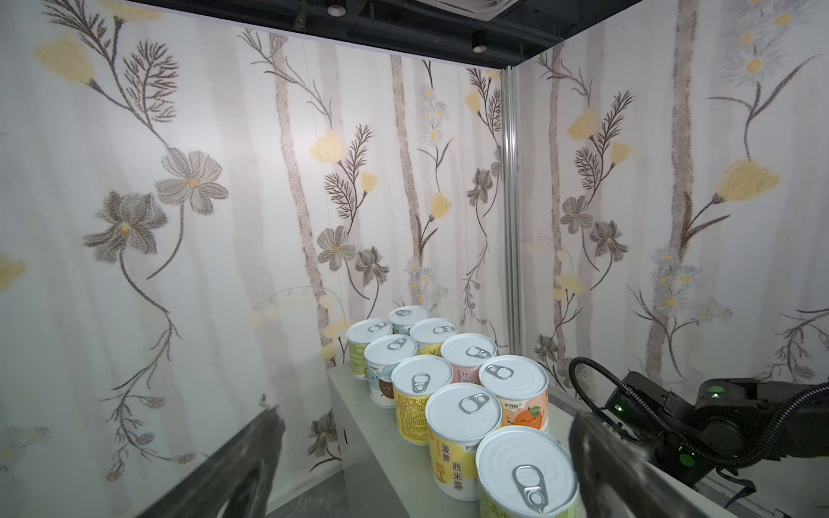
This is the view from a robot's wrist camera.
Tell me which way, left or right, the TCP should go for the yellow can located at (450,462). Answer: right
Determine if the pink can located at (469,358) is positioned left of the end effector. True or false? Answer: false
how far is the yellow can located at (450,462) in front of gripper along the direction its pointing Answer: 9.3 cm
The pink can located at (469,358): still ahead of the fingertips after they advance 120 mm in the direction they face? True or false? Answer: true
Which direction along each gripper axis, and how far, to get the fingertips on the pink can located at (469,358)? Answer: 6.1 cm to the right, 18.7 cm down, 21.2 cm forward
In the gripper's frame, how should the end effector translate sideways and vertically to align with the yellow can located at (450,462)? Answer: 2.6 cm to the right, 18.4 cm down
